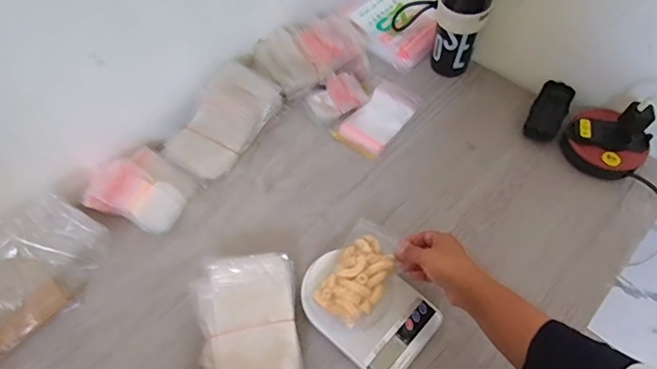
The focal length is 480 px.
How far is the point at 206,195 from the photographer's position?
765 millimetres

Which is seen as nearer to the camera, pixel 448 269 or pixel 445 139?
pixel 448 269

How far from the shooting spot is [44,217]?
654 millimetres

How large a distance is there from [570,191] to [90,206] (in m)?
0.744

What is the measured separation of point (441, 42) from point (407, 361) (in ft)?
1.758

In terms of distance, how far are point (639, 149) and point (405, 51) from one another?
1.332 feet

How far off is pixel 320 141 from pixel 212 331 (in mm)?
370

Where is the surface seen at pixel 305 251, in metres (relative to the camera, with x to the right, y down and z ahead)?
(-0.034, 0.100, 0.724)

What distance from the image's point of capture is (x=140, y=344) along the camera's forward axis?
2.143 feet

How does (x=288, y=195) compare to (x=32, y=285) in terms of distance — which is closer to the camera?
(x=32, y=285)

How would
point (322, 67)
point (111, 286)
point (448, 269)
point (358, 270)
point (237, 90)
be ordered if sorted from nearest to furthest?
point (448, 269)
point (358, 270)
point (111, 286)
point (237, 90)
point (322, 67)

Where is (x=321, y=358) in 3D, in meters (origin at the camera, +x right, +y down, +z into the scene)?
(-0.009, 0.232, 0.640)

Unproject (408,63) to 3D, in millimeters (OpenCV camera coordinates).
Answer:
(145, -220, 885)

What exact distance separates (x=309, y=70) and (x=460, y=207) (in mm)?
346

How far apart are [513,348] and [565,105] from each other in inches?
18.30

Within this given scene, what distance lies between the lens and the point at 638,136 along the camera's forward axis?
74.7cm

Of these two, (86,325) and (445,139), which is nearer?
(86,325)

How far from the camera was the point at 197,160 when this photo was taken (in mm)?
783

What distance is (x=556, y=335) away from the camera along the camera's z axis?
1.635ft

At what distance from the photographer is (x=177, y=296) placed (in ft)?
2.228

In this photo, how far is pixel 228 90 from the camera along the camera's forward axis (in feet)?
2.537

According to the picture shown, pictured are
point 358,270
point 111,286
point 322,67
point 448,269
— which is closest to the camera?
point 448,269

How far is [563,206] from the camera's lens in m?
0.749
